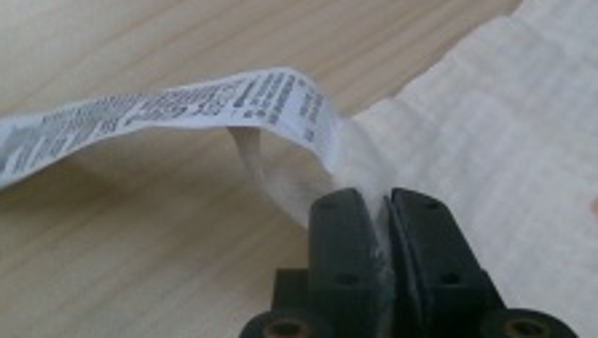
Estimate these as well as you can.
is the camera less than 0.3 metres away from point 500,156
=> yes
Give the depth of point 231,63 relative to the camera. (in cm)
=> 17 centimetres
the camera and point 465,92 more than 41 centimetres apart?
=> no
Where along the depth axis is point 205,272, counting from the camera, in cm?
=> 13 centimetres
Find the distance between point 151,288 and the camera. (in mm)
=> 131 millimetres
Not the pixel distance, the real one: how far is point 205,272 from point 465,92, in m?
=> 0.10 metres
